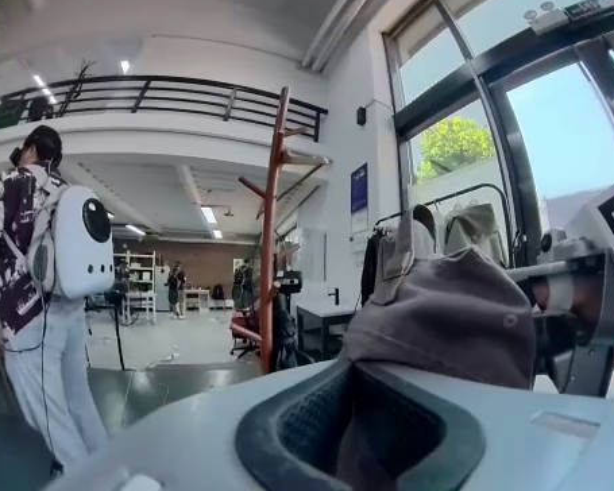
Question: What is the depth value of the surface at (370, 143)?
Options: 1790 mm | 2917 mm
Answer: 1790 mm

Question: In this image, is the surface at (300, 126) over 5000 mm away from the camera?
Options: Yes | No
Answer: No

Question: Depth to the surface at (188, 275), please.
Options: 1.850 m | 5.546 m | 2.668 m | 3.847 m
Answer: 5.546 m

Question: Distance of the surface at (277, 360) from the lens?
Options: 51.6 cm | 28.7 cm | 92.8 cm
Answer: 51.6 cm

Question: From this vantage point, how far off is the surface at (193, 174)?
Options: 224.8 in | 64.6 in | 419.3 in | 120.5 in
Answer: 120.5 in

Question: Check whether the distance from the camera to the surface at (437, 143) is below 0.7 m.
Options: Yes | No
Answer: No

